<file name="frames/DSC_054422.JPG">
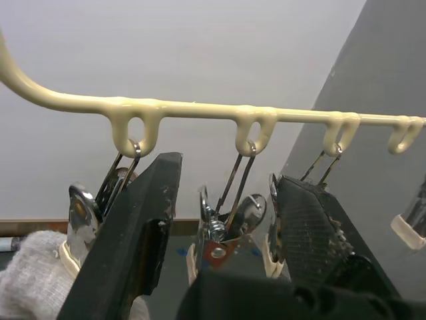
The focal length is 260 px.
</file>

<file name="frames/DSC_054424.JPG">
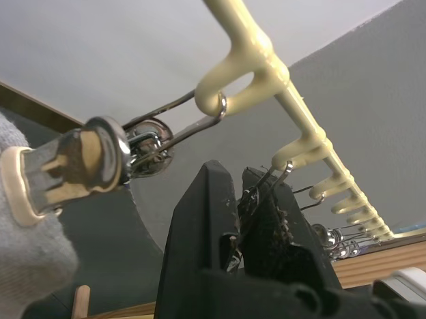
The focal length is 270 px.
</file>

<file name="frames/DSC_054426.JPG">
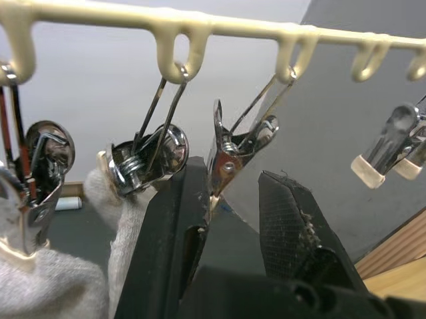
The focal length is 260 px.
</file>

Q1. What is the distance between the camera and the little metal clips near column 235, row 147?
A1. 111 mm.

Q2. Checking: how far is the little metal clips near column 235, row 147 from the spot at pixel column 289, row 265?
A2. 54 mm.

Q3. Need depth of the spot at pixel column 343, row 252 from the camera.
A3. 64 mm.

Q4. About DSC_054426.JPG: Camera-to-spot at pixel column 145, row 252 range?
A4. 61 mm.

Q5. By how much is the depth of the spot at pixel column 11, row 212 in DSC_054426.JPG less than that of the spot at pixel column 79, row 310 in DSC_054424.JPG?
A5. 587 mm.

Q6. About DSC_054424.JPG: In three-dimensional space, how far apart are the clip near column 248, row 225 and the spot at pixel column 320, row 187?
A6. 78 mm.

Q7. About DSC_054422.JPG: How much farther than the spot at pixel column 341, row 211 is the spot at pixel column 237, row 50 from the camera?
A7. 542 mm.

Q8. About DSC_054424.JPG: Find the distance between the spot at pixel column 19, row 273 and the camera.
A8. 80 mm.

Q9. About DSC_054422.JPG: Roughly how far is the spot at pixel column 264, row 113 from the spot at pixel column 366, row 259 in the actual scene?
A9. 70 mm.

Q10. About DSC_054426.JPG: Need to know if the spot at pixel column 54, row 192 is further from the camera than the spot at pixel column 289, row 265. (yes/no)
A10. Yes.

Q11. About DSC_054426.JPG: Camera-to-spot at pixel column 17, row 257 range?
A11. 87 mm.

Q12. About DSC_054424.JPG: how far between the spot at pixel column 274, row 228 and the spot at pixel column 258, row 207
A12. 10 mm.

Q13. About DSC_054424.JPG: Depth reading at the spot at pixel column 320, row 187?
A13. 144 mm.

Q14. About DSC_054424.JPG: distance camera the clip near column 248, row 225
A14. 82 mm.

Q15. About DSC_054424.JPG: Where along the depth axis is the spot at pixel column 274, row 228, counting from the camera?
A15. 72 mm.

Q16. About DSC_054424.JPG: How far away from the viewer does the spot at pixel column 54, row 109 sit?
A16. 803 mm.

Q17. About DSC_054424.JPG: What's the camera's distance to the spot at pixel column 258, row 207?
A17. 81 mm.

